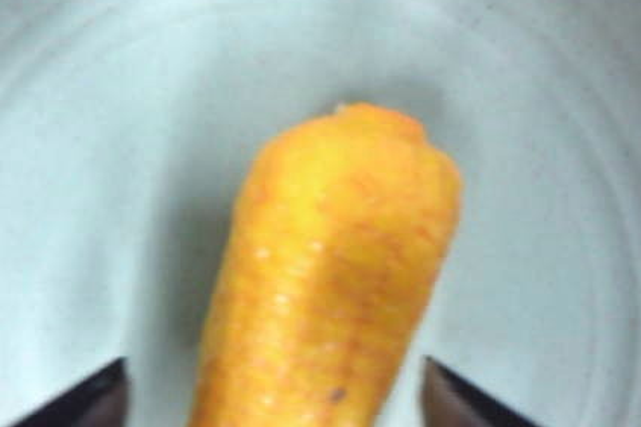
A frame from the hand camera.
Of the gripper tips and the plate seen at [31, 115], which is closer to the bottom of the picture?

The gripper tips are closer to the bottom edge than the plate seen at [31, 115].

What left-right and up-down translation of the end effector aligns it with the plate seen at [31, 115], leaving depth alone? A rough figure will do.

About 5 centimeters to the left and 5 centimeters up.

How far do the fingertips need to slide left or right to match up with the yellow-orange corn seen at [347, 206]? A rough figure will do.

Probably 1 centimeter to the right.

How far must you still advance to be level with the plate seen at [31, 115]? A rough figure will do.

The plate seen at [31, 115]: 3 centimeters.

